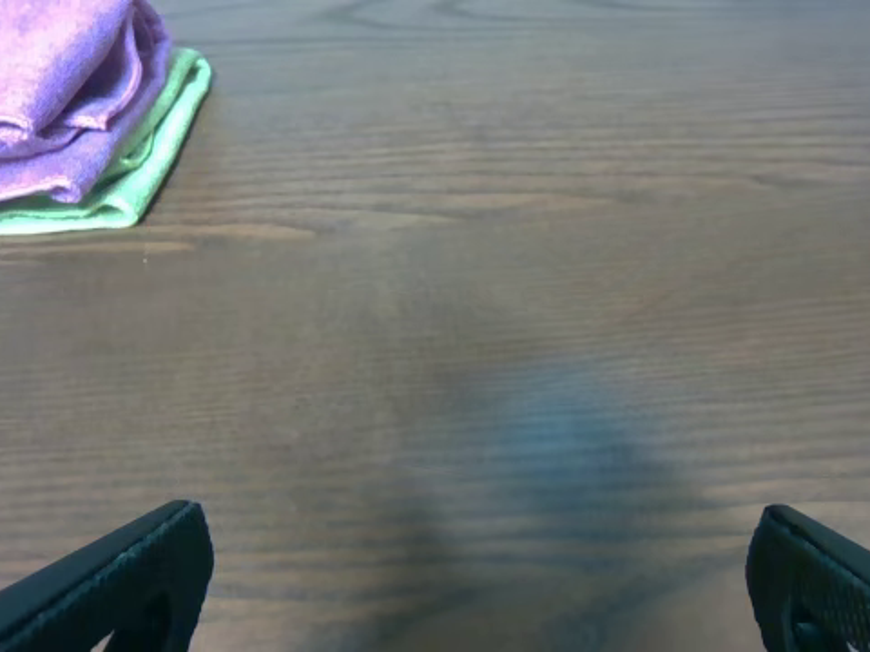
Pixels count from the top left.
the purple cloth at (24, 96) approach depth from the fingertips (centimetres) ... 20.5
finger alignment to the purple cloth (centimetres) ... left by 19.8, up by 5.0
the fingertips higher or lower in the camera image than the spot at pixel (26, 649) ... higher
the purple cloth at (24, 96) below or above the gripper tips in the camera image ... above
